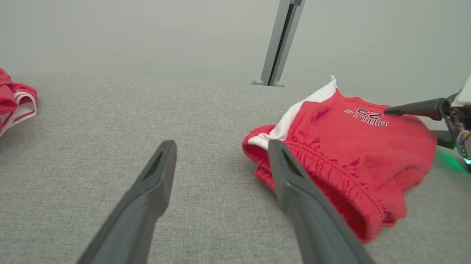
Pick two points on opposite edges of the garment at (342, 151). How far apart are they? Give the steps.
Actual span ≈ 12.7 cm
Opposite edges: (282, 117), (407, 189)
Apparent span = √((407 − 282)² + (189 − 117)²) = 144 px
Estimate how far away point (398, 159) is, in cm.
19.4
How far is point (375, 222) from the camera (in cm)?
15.9
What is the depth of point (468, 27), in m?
0.684
